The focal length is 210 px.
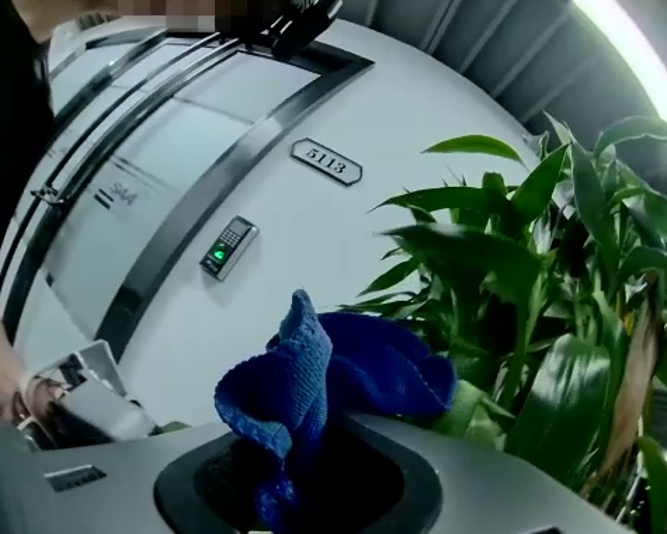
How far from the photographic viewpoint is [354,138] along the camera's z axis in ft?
2.592

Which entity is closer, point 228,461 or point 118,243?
point 228,461

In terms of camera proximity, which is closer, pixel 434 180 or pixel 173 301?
pixel 173 301

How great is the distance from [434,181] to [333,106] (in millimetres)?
521

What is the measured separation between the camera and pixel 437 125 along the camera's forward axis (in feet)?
3.028

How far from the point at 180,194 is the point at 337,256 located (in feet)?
2.036

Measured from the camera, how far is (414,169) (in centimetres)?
79.6

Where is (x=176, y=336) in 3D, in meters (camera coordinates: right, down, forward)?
(-0.452, 0.189, 0.491)

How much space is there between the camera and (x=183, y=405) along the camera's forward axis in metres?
0.436

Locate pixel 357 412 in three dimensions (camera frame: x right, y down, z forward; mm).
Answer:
(13, 69, 88)

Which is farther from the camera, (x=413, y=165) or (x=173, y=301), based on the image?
(x=413, y=165)

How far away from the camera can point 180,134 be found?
29.63 inches

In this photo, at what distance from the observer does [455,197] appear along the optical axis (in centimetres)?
24.3

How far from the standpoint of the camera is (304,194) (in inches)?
26.77

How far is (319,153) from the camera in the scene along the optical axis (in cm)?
73.6

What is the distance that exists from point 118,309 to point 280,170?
716 mm

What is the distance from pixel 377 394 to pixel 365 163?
80.1cm
